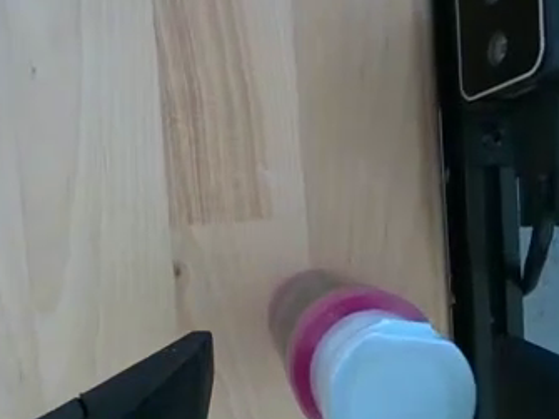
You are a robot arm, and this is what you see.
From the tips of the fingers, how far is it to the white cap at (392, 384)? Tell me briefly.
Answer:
About 0.7 inches straight-line.
